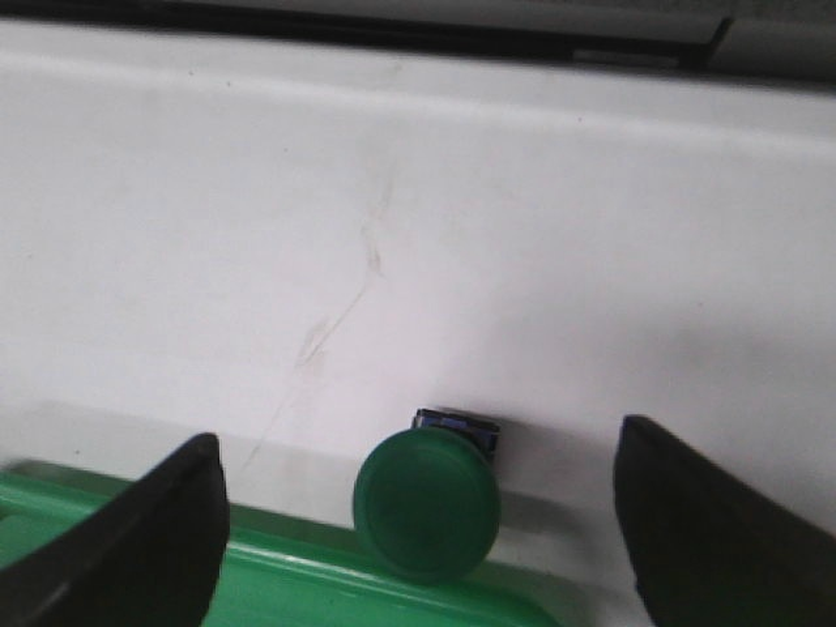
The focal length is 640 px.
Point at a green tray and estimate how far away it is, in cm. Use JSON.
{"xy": [285, 581], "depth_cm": 23.8}
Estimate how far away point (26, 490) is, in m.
0.23
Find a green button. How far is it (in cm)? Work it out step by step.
Pixel: (425, 489)
Edges: (427, 427), (427, 583)
Apparent span = 583 - 427 = 156 px
Physical span ≈ 3.8 cm
Distance from the camera = focal length · physical span / apparent span = 640 · 3.8 / 156 = 15.6 cm
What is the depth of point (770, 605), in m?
0.07
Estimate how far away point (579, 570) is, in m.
0.23
